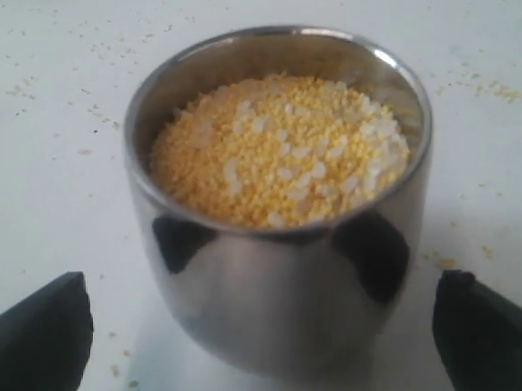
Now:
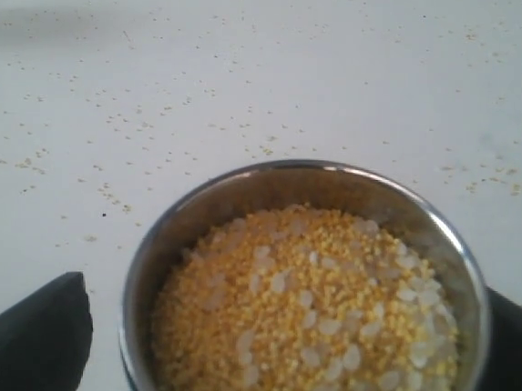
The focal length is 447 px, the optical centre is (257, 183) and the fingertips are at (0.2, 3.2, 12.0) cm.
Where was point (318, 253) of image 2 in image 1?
[292, 105]
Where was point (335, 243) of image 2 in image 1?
[308, 98]
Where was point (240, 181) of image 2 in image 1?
[224, 50]
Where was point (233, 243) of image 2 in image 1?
[218, 102]
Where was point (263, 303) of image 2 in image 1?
[245, 140]
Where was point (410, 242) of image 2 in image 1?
[373, 96]
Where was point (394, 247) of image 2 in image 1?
[359, 100]
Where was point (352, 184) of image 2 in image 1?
[324, 52]
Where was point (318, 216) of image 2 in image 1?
[293, 81]
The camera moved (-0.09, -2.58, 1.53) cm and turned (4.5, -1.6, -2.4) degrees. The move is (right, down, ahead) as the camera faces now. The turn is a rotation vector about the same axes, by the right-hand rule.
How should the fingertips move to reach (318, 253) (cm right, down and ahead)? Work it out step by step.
In image 1: (292, 105)
Lens distortion: small
Without the rotation = (292, 105) rotated by (-4.5, 1.6, 2.4) degrees = (307, 142)
Disparity in y = 142 - 253 = -111 px
Pixels from centre = 142 - 183 = -41 px
Depth = (focal length * move down - pixels from centre * move ahead) / disparity = (447 * (-2.58) - (-41) * 1.53) / (-111) = (-1153.26 - (-62.73)) / (-111) = -1090.53 / (-111) = 9.8 cm
Right of the camera = (x - centre x) * depth / focal length = (318 - 257) * 9.8 / 447 = 1.3 cm
Down from the camera = (y - centre y) * depth / focal length = (253 - 183) * 9.8 / 447 = 1.5 cm
Offset = (right, down, depth) - fingertips = (1.3, 1.5, 9.8) - (0.2, 3.2, 12.0) = (1.1, -1.7, -2.2) cm
Would the fingertips close on that exact spot? no
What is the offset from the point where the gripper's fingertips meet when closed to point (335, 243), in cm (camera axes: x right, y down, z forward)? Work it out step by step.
In image 1: (308, 98)
Lens distortion: small
Without the rotation = (308, 98) rotated by (-4.5, 1.6, 2.4) degrees = (323, 136)
Disparity in y = 136 - 243 = -107 px
Pixels from centre = 136 - 183 = -47 px
Depth = (focal length * move down - pixels from centre * move ahead) / disparity = (447 * (-2.58) - (-47) * 1.53) / (-107) = (-1153.26 - (-71.91)) / (-107) = -1081.35 / (-107) = 10.1 cm
Right of the camera = (x - centre x) * depth / focal length = (335 - 257) * 10.1 / 447 = 1.8 cm
Down from the camera = (y - centre y) * depth / focal length = (243 - 183) * 10.1 / 447 = 1.4 cm
Offset = (right, down, depth) - fingertips = (1.8, 1.4, 10.1) - (0.2, 3.2, 12.0) = (1.6, -1.8, -1.9) cm
Would the fingertips close on that exact spot? no
